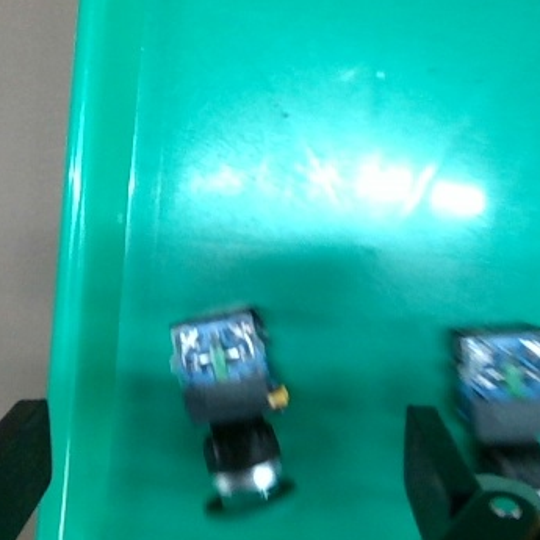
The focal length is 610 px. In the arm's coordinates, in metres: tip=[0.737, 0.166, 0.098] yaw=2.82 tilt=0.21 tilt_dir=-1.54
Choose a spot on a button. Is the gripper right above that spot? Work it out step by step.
Button: at (230, 393)
Going straight down, the gripper lands at: (255, 371)
Gap right in the image ≈ -0.010 m
Gap up in the image ≈ -0.008 m
Image right, in the arm's axes = (cos(yaw), sin(yaw)) = (cos(2.82), sin(2.82)) = (-0.949, 0.316)
Image up, in the arm's axes = (-sin(yaw), cos(yaw)) = (-0.316, -0.949)
Move = gap right × image right + gap up × image up = -0.010 × (-0.949, 0.316) + (-0.008) × (-0.316, -0.949) = (0.012, 0.004) m
New position = tip + move = (0.737, 0.166) + (0.012, 0.004) = (0.749, 0.170) m
Distance to move = √(0.012² + 0.004²) = 0.013 m
Lined up (within 0.02 m)? 0.013 < 0.02, so yes
